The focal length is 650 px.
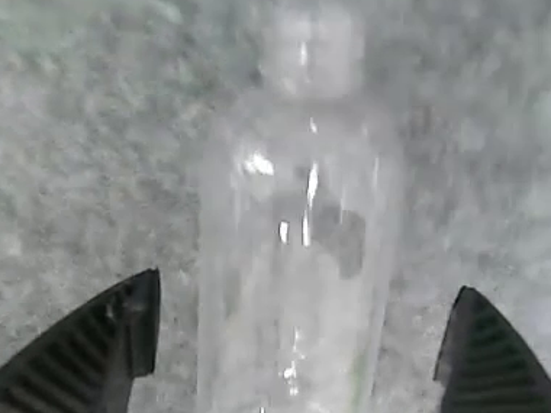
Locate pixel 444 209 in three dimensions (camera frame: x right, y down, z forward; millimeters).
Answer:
(41, 1, 165)

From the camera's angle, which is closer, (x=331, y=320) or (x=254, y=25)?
(x=254, y=25)

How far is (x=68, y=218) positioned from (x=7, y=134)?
25 millimetres

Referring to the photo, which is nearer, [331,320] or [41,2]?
[41,2]

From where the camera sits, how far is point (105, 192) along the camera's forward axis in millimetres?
155

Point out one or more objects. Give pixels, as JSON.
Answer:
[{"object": "clear bottle", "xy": [299, 319]}]

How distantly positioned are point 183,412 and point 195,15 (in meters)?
0.110

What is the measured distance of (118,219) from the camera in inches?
6.26

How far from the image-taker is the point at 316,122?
0.152 meters

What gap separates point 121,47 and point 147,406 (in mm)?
101

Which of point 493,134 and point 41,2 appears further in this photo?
point 493,134

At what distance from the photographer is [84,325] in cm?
10.8

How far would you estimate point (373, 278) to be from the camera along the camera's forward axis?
168 mm

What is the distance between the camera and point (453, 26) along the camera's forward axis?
0.482ft

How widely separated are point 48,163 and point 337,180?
0.224 ft

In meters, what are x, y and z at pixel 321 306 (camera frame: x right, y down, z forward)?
(0.011, 0.024, 0.162)

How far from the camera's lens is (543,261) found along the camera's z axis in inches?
6.84

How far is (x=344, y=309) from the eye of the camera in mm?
166
